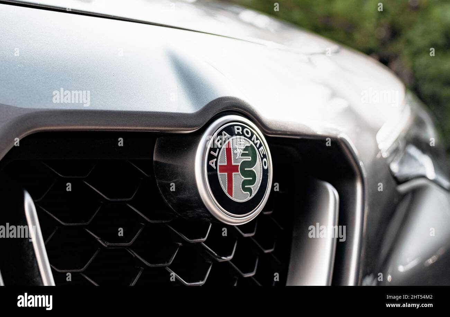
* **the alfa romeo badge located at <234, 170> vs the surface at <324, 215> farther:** the surface at <324, 215>
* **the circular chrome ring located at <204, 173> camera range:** 480 mm
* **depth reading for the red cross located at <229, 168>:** 490 mm
